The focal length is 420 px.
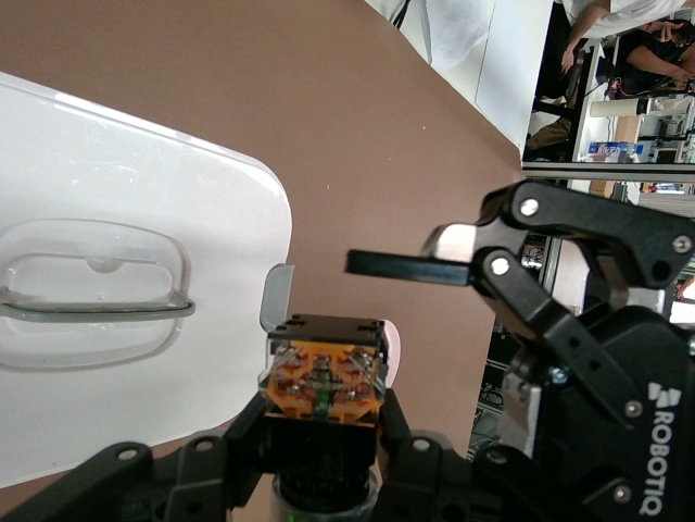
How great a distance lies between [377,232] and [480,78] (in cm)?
50.3

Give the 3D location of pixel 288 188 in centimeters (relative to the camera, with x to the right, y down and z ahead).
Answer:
(-8.5, -10.5, 57.3)

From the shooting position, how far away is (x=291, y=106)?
0.553 metres

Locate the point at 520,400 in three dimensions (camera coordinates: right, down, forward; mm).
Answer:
(53, 42, 132)

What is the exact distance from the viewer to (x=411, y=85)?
2.463 ft

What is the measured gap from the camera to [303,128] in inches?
22.69

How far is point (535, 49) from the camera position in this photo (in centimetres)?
120.1

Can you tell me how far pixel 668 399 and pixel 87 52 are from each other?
47.1 cm

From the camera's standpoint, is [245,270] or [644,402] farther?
[245,270]

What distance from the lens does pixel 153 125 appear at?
0.283 meters

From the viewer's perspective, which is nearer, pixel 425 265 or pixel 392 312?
pixel 425 265

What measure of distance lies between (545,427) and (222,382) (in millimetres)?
301

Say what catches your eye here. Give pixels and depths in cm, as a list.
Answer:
- box [98, 218]: 26.7 cm

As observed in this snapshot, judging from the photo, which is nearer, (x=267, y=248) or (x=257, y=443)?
(x=257, y=443)

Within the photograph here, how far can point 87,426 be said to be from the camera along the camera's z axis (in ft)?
0.930

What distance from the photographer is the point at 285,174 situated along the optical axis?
0.564 metres

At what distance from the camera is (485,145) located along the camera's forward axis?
1.032 meters

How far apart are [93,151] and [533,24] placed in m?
1.278
